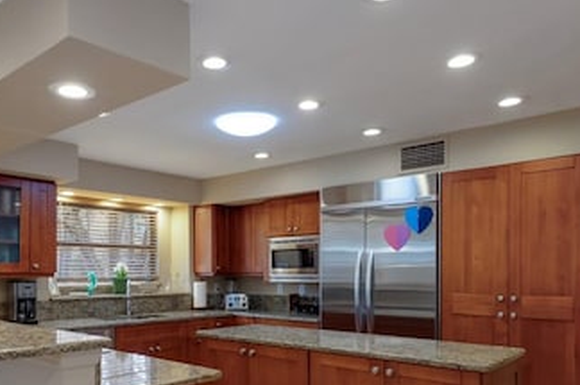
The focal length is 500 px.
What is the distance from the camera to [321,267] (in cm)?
473

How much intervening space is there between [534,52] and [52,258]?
11.8 feet

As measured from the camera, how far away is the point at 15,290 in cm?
382

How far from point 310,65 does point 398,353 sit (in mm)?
1569

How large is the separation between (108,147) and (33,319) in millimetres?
1620

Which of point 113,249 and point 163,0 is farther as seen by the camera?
point 113,249

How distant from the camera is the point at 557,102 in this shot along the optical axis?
142 inches

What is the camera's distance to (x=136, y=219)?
218 inches

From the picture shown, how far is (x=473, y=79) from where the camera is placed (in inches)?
123

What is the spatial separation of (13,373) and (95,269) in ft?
11.5

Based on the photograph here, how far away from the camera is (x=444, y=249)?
4092 millimetres

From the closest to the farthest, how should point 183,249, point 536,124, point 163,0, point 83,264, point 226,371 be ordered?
point 163,0 < point 226,371 < point 536,124 < point 83,264 < point 183,249

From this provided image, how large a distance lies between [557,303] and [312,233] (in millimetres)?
2243

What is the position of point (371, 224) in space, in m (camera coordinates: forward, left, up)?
(4.52, -0.68, -0.31)

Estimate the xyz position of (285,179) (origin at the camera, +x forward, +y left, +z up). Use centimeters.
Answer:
(520, 8, 10)

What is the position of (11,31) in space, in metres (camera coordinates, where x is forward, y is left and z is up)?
(1.87, 1.07, 0.61)

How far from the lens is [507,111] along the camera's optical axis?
12.3 ft

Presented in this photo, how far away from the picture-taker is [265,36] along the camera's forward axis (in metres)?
2.42

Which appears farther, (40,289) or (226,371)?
(40,289)

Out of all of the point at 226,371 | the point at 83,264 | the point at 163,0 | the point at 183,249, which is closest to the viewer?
the point at 163,0

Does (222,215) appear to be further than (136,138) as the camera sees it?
Yes

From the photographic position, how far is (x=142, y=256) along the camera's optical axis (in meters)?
5.52

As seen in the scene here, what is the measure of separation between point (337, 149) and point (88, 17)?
3.19 meters
